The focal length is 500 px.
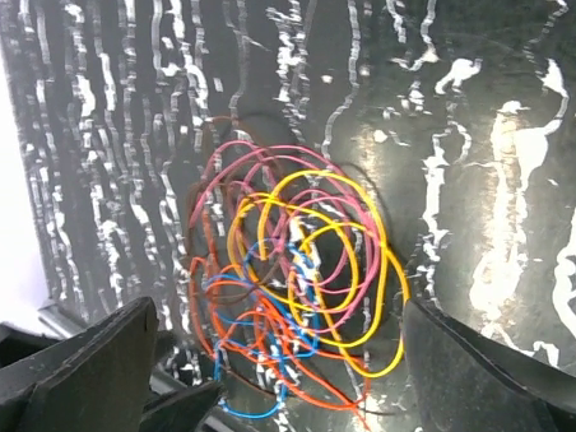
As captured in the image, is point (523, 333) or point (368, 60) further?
point (368, 60)

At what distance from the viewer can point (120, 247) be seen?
536 mm

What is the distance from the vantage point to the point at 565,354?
9.00 inches

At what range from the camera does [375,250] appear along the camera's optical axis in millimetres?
293

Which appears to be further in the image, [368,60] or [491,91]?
[368,60]

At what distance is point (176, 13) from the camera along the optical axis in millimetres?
383

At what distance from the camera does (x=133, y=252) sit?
51.9cm

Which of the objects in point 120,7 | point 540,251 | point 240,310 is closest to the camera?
point 540,251

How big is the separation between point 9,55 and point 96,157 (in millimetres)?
244

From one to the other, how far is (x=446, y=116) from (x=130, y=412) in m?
0.199

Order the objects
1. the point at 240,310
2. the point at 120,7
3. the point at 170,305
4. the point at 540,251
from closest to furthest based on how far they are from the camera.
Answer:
the point at 540,251, the point at 240,310, the point at 120,7, the point at 170,305

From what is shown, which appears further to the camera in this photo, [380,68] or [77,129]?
[77,129]

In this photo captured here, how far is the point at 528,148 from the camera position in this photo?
0.734ft

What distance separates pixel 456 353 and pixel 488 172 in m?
0.158

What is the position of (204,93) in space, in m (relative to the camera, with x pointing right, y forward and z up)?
(-0.063, 0.379, 0.091)

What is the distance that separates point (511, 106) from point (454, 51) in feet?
0.126

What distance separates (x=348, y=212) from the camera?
0.303m

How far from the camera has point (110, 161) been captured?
1.671 feet

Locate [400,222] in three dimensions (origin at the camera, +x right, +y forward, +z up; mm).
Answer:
(63, 278, -4)

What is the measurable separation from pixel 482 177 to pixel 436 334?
0.480ft

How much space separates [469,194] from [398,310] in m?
0.083

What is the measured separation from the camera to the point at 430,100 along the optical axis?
25.2 centimetres

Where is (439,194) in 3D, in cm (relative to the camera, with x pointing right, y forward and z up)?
(7.8, 25.9, 1.1)
